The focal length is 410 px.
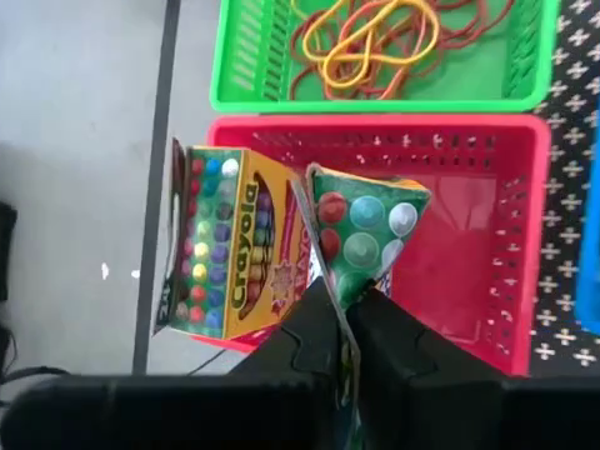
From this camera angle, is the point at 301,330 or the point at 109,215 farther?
the point at 109,215

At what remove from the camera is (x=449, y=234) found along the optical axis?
210mm

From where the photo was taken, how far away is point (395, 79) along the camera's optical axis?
0.678ft

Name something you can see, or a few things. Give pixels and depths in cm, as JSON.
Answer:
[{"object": "green basket", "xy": [383, 86], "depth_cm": 21.9}, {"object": "red basket", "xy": [470, 238], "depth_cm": 20.6}, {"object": "green crayon box", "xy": [366, 231], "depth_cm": 8.6}]

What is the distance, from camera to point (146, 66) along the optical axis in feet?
5.446

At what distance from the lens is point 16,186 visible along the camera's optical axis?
198.1cm

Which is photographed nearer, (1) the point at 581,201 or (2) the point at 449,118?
(2) the point at 449,118

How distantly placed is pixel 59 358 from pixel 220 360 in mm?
870

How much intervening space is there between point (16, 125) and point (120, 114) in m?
0.720

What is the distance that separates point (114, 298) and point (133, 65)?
0.966 metres

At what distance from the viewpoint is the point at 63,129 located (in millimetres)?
1858

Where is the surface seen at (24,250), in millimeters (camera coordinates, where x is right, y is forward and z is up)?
(-1310, 1921, -122)

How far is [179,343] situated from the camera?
149.0cm

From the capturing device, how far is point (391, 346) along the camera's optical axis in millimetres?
67

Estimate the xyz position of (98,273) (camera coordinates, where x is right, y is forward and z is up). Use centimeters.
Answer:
(-84.6, 169.9, -20.2)

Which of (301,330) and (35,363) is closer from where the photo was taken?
(301,330)

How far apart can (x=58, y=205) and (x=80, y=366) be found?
721mm

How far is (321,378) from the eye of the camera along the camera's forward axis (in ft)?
0.189
